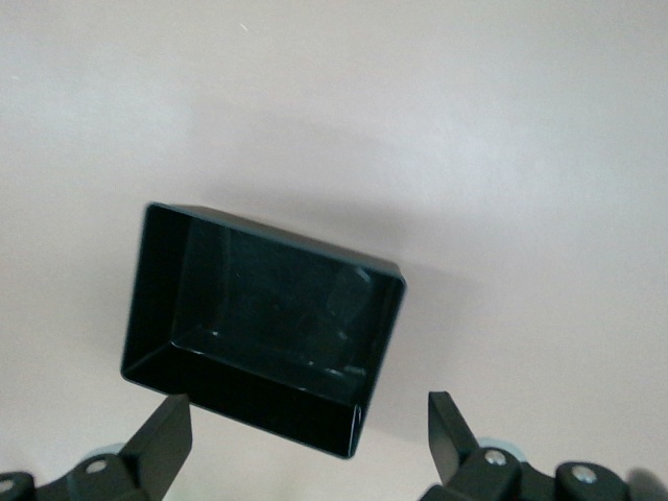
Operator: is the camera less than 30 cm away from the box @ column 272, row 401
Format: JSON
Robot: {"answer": false}
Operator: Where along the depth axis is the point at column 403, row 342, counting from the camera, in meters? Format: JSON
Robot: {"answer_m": 0.554}
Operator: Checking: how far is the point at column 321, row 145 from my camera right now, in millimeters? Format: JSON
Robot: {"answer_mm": 529}
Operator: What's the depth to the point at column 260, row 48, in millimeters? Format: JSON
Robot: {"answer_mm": 522}
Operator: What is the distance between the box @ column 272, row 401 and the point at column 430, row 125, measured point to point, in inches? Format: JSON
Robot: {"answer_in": 16.6}
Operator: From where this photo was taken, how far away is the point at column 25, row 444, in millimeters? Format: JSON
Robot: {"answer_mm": 702}
